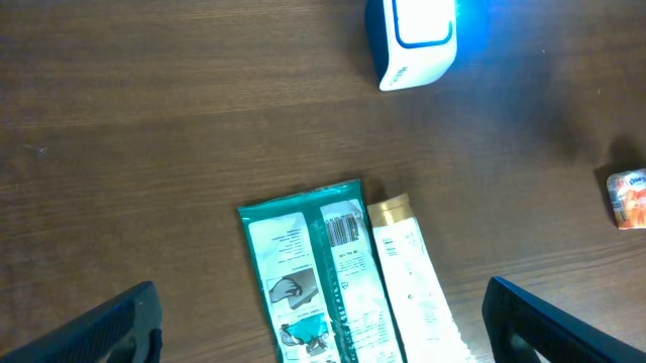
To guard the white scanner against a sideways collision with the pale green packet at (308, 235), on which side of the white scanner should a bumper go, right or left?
left

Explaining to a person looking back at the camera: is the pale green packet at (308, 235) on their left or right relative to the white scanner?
right

